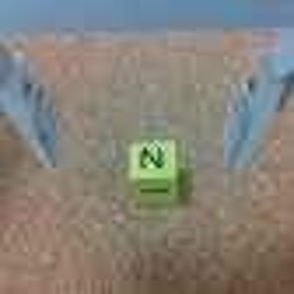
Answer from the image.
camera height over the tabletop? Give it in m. It's 0.244 m up.
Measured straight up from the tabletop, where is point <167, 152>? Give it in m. It's 0.035 m up.
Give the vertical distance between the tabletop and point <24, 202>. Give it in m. It's 0.000 m up.
